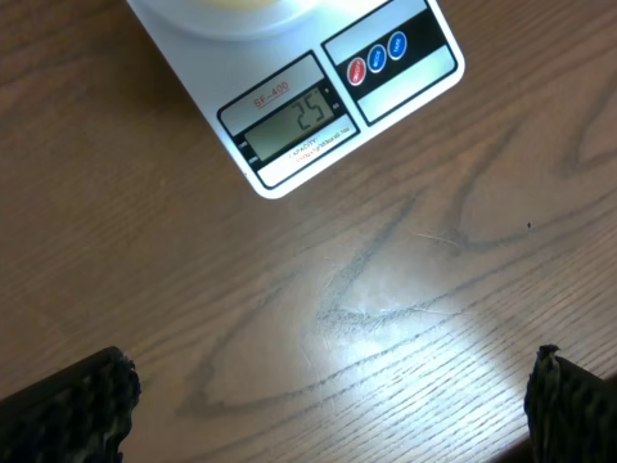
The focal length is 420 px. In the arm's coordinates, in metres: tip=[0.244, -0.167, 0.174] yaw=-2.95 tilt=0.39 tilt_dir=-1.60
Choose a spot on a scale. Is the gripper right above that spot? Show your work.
Scale: pixel (305, 72)
Where the gripper would land: (310, 261)
Error right in the image ≈ -0.004 m
Error up in the image ≈ 0.115 m
Image right, in the arm's axes = (cos(yaw), sin(yaw)) = (cos(-2.95), sin(-2.95)) = (-0.982, -0.190)
Image up, in the arm's axes = (-sin(yaw), cos(yaw)) = (0.190, -0.982)
Move = error right × image right + error up × image up = -0.004 × (-0.982, -0.190) + 0.115 × (0.190, -0.982) = (0.026, -0.112) m
Target = tip + move = (0.244, -0.167) + (0.026, -0.112) = (0.270, -0.279) m
Length of the move = √(0.026² + (-0.112)²) = 0.115 m
Lined up (within 0.02 m)? 0.115 ≥ 0.02, so no
